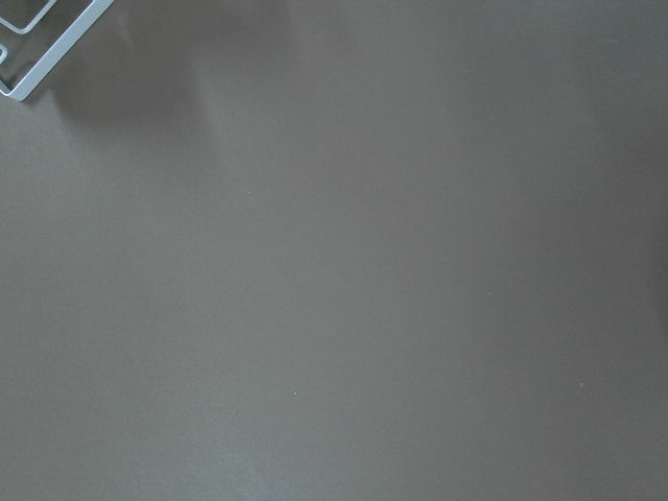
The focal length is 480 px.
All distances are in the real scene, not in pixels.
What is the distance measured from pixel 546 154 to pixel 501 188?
0.039 m

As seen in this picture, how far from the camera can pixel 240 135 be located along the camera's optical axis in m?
0.373

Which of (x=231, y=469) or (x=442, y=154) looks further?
(x=231, y=469)

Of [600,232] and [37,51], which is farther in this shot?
[37,51]

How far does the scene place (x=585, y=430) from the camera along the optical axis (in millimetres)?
352

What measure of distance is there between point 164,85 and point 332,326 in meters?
0.228

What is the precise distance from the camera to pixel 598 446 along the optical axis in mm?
351

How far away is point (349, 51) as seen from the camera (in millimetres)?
362

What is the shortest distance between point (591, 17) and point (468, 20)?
86 millimetres

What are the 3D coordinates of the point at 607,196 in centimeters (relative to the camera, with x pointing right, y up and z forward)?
(19.6, 4.0, 34.6)

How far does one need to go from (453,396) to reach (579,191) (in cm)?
17.5

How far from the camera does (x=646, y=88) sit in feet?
1.118

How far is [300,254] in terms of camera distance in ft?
1.215

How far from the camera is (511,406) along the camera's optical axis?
357mm

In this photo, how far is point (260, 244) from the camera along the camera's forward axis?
373 mm

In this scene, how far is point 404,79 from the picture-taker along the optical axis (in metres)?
0.359

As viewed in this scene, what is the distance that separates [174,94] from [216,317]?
6.98 inches

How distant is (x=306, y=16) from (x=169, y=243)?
0.667ft

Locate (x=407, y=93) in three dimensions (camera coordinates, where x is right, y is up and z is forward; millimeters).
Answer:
(54, 118, 359)

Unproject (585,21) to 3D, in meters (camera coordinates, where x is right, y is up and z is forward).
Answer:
(0.179, 0.165, 0.344)

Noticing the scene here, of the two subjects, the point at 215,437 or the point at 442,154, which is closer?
the point at 442,154
